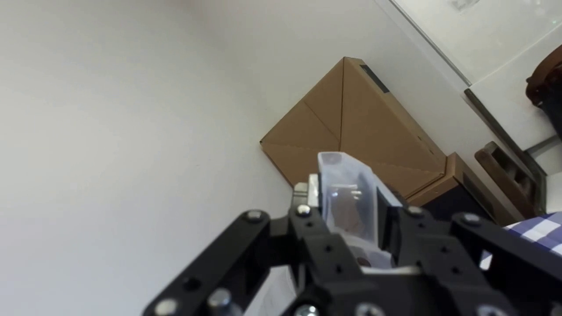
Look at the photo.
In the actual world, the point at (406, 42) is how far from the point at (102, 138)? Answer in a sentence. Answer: It's about 0.925 metres.
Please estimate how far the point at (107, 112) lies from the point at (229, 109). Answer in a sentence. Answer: I get 0.421 metres.
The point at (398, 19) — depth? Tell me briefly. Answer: Looks like 1.040 metres.
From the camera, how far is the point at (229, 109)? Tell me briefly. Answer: Approximately 1.053 metres.
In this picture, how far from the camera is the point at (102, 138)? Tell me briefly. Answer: Close to 0.640 metres.
